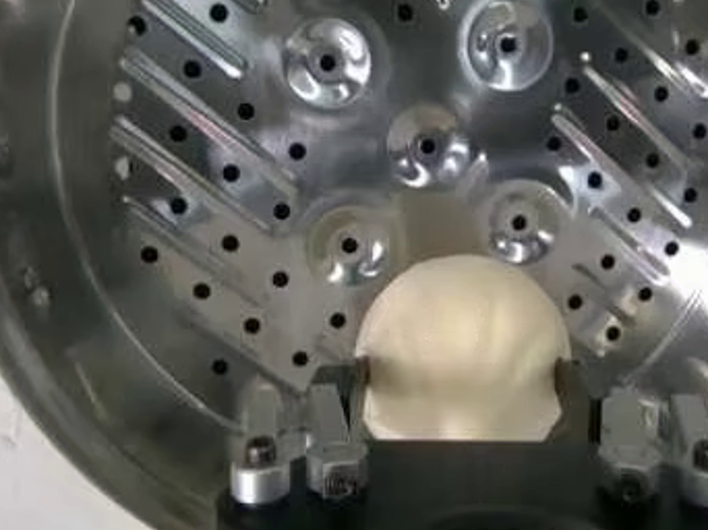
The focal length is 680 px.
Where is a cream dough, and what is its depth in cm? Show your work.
Position in the image: (460, 338)
Opposite edges: (357, 347), (568, 347)
Size in the image = 568 - 357 = 211 px
Physical size: about 7.5 cm
Distance = focal length * physical size / size in the image = 680 * 7.5 / 211 = 24.2 cm
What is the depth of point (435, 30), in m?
0.264
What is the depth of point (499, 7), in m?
0.267
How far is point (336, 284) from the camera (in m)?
0.280
